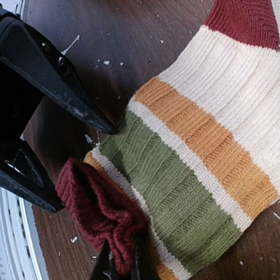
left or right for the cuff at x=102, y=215 left
